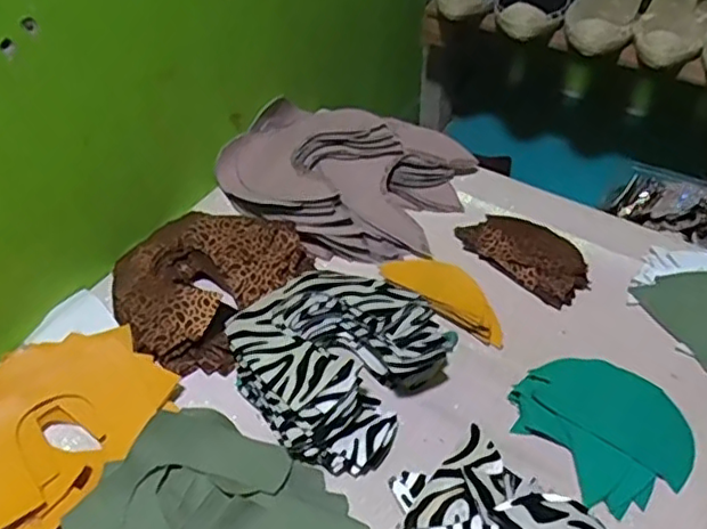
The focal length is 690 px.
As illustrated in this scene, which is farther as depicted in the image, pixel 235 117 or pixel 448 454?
pixel 235 117

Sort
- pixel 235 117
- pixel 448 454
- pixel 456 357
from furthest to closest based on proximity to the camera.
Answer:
pixel 235 117
pixel 456 357
pixel 448 454

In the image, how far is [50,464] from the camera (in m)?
0.553

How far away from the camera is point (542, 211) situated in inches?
29.98

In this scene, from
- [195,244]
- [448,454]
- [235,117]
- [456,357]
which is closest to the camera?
[448,454]

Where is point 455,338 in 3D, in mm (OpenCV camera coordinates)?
(94, 68, 637)

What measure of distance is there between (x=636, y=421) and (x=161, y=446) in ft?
1.279

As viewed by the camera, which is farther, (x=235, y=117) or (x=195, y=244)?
(x=235, y=117)

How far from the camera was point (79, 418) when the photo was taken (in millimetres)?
593

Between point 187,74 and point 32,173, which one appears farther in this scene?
point 187,74

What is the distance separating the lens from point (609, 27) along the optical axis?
75.7 centimetres

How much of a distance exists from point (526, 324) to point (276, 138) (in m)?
0.356

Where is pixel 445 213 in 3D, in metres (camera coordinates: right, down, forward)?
(0.104, -0.057, 0.779)

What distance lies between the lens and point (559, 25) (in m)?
0.831

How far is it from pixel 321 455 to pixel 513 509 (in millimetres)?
157

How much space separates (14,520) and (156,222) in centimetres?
33.5

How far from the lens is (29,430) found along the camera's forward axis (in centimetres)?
57.4

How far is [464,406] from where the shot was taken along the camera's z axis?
60.4cm

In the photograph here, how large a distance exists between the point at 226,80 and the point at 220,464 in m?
0.436

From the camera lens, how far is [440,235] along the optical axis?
74.7 centimetres

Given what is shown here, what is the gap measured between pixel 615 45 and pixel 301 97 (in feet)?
1.291

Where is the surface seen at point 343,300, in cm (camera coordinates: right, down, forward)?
(-0.9, 3.3, 63.1)

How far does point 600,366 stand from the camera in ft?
2.049
